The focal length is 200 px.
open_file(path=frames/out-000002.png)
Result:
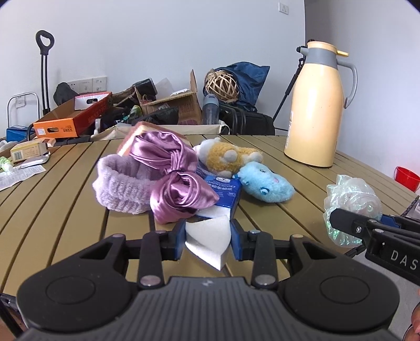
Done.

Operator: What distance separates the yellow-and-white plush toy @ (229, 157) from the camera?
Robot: Approx. 31.3 cm.
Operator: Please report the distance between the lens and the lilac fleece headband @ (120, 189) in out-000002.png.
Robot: Approx. 20.1 cm.
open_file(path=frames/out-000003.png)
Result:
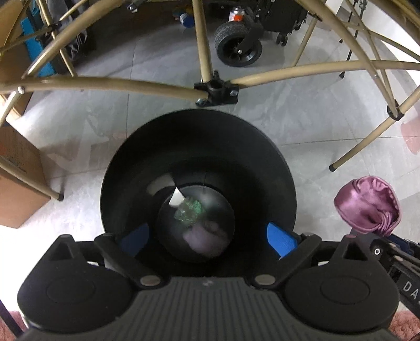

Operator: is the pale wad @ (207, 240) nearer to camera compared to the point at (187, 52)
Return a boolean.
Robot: True
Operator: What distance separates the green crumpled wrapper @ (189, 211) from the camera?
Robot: Approx. 41.9 cm.
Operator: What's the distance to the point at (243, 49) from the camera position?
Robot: Approx. 57.5 cm.
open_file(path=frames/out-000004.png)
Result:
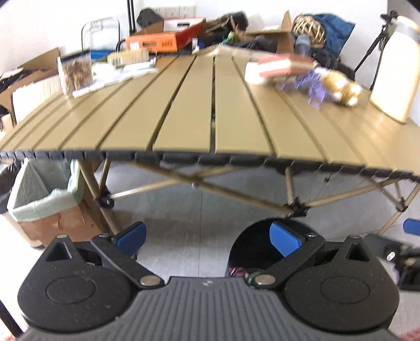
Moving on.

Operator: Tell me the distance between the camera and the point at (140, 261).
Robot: Approx. 57.4 cm.
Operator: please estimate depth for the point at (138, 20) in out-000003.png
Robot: Approx. 78.6 cm.
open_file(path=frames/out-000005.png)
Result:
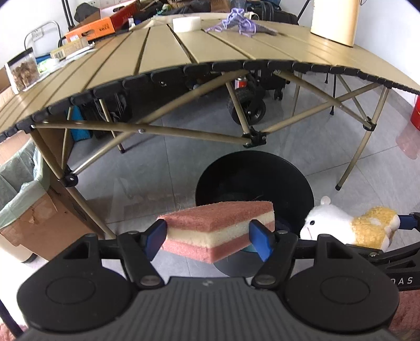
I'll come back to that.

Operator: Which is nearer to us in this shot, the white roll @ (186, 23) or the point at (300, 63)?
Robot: The point at (300, 63).
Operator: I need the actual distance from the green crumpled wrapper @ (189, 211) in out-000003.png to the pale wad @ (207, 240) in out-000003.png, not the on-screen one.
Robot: Approx. 8.3 cm.
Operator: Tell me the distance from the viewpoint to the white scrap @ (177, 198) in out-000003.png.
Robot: Approx. 45.3 cm.
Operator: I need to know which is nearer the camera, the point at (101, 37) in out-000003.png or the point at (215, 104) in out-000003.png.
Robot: The point at (215, 104) in out-000003.png.
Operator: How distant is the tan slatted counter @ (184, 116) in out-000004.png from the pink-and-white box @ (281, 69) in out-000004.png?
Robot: Approx. 18.3 cm.
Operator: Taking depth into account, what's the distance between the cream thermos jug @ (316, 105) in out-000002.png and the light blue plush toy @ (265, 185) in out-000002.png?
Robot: Approx. 27.5 cm.
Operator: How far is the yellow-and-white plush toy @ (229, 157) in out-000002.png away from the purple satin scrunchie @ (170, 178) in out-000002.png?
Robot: Approx. 13.0 cm.
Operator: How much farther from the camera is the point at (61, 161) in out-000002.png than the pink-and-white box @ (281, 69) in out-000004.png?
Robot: 12.3 cm.
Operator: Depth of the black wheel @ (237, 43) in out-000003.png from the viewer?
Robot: Approx. 57.7 cm.
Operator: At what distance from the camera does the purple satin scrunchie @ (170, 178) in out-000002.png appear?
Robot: Approx. 21.0 cm.
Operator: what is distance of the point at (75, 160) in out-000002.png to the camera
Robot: Approx. 39.9 cm.
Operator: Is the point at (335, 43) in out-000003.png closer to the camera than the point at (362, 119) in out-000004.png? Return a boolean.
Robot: False
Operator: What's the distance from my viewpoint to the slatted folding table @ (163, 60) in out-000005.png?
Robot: Approx. 18.6 cm.
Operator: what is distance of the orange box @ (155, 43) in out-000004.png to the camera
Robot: Approx. 58.2 cm.
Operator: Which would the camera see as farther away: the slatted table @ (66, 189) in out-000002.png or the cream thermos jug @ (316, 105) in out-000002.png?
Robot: The cream thermos jug.
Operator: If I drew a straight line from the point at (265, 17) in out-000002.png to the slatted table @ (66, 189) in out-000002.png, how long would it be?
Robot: Approx. 151.3 cm.
